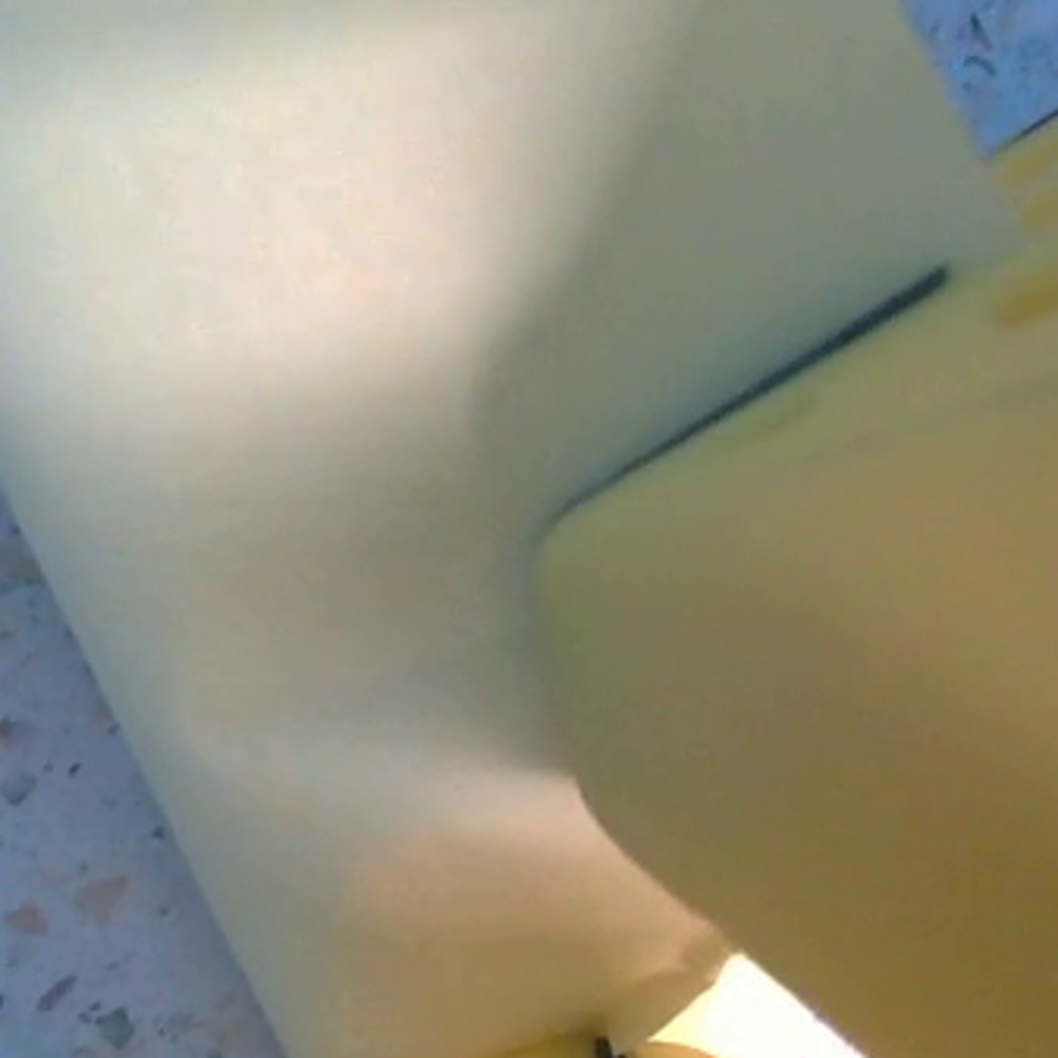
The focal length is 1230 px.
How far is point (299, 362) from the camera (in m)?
0.064
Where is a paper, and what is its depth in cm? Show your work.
Location: (315, 375)
Edges: (29, 540), (926, 60)
Span in the image = √((926 − 29)² + (540 − 60)²) = 1017 px
Physical span ≈ 5.5 cm
Distance from the camera = focal length × physical span / span in the image = 1230 × 5.5 / 1017 = 6.7 cm
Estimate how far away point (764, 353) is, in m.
0.063
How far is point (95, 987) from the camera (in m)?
0.078
